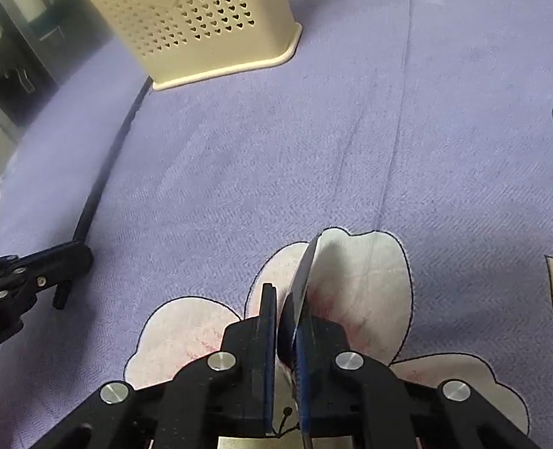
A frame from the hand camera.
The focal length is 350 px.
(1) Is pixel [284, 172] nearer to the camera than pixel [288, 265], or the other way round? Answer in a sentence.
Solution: Pixel [288, 265] is nearer.
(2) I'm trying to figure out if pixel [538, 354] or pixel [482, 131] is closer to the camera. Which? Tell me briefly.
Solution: Pixel [538, 354], I think.
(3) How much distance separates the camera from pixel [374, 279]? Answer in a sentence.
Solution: It's about 12.9 centimeters away.
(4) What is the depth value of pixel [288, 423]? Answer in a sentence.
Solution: Pixel [288, 423] sits about 11.1 centimeters away.
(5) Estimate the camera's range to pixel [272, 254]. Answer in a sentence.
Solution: The depth is 15.1 centimeters.
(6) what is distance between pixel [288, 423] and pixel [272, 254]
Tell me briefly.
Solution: Best guess: 7.1 centimeters.
